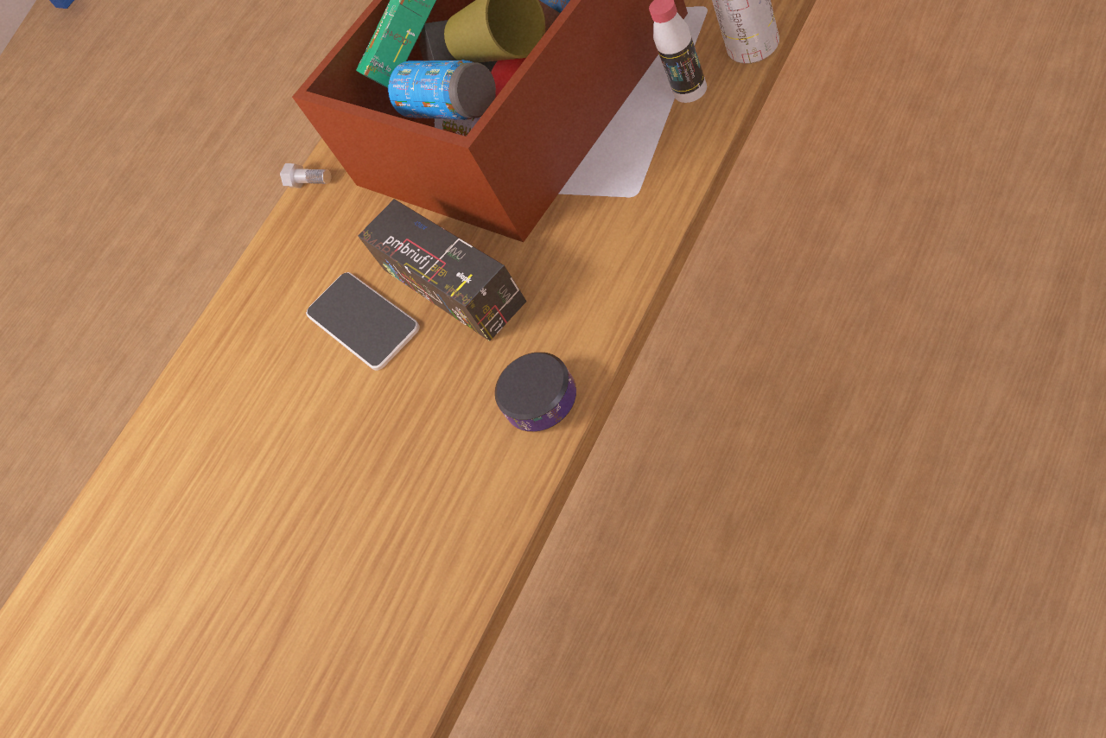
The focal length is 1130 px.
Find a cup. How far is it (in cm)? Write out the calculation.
Position in the image: (505, 25)
Edges: (444, 31), (544, 31)
Apparent size = 544 − 444 = 100 px
Physical size ≈ 12.2 cm
Depth = focal length × physical size ÷ apparent size = 1130 × 12.2 ÷ 100 = 137.9 cm
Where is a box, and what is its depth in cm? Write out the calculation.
Position in the image: (443, 269)
Edges: (423, 295), (461, 240)
Apparent size = √((461 − 423)² + (295 − 240)²) = 67 px
Physical size ≈ 8.3 cm
Depth = focal length × physical size ÷ apparent size = 1130 × 8.3 ÷ 67 = 140.0 cm
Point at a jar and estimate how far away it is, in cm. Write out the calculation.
Position in the image: (441, 89)
Edges: (441, 60), (441, 118)
Apparent size = 118 − 60 = 58 px
Physical size ≈ 6.5 cm
Depth = focal length × physical size ÷ apparent size = 1130 × 6.5 ÷ 58 = 126.6 cm
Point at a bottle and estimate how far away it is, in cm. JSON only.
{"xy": [676, 52], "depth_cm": 134.0}
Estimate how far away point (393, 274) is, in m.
1.409
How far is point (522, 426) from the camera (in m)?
1.213
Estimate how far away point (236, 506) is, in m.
1.311
